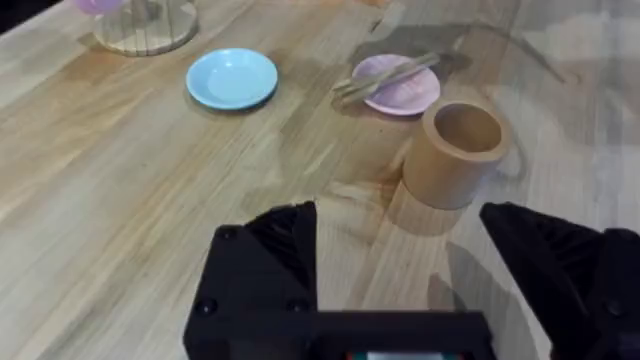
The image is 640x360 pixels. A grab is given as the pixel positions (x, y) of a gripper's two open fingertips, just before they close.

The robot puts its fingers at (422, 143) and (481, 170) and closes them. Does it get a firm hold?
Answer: No

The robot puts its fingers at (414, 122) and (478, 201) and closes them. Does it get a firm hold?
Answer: Yes

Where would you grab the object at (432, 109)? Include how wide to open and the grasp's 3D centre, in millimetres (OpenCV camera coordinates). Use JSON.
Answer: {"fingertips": [[400, 132], [505, 182]], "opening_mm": 80, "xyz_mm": [96, -19, 261]}

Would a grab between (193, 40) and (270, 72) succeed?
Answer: No

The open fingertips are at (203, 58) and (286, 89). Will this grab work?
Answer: Yes

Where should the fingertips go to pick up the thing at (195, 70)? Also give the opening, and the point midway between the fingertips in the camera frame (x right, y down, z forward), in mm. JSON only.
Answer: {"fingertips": [[182, 90], [283, 78]], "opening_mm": 90, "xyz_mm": [-75, -90, 328]}

